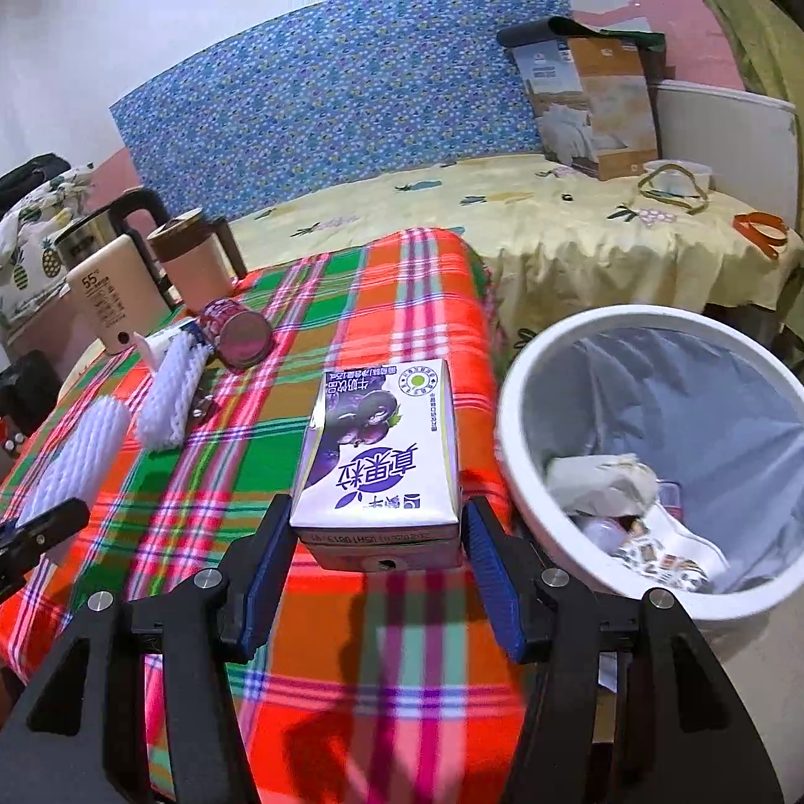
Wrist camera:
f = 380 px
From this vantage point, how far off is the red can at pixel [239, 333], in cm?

31 centimetres.

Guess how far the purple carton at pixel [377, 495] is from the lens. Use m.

Looks like 0.11 metres.

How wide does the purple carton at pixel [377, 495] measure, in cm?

5 centimetres or so.

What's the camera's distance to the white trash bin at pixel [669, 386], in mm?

That's 248 millimetres.

